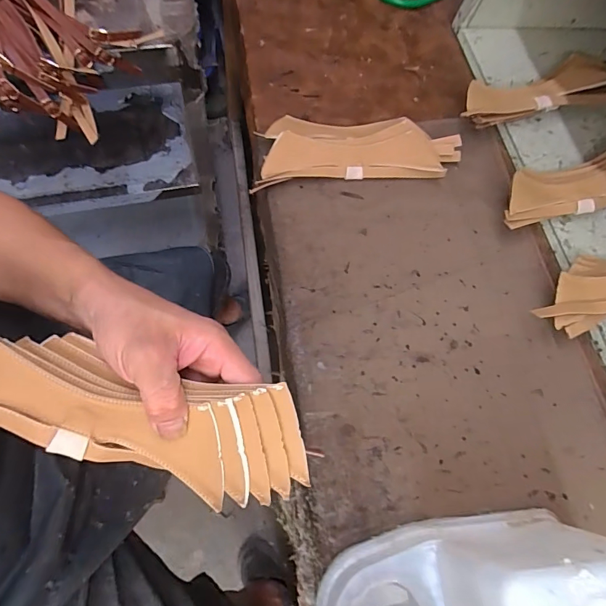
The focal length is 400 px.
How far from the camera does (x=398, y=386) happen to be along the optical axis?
1.257 ft

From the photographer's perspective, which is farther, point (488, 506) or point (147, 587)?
point (147, 587)

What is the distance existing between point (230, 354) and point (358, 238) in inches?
8.62

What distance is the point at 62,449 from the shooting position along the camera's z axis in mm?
232

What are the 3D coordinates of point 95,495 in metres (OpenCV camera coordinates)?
(-0.244, 0.222, 0.482)

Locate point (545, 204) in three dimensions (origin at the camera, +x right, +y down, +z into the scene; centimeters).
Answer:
(24.8, -10.4, 42.4)

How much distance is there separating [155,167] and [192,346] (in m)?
0.555

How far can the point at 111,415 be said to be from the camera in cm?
24.3

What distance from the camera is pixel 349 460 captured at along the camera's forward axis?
35.8cm

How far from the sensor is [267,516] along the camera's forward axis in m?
0.978

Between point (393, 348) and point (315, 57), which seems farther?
point (315, 57)

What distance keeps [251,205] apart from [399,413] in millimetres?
791

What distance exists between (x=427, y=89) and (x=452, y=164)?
12.6 centimetres

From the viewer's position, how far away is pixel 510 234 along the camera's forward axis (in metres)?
0.448

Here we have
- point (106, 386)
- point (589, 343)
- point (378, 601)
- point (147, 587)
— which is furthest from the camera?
point (147, 587)

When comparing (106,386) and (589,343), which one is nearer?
(106,386)

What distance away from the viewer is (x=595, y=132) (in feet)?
1.625

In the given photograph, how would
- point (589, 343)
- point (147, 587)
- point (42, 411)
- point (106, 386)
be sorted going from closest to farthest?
1. point (42, 411)
2. point (106, 386)
3. point (589, 343)
4. point (147, 587)

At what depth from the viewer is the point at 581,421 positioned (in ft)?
1.305

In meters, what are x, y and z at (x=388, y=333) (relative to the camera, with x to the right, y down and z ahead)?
(0.080, 0.027, 0.397)

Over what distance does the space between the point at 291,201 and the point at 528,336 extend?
0.272 m

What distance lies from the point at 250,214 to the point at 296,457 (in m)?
0.876

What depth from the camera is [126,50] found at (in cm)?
41.8
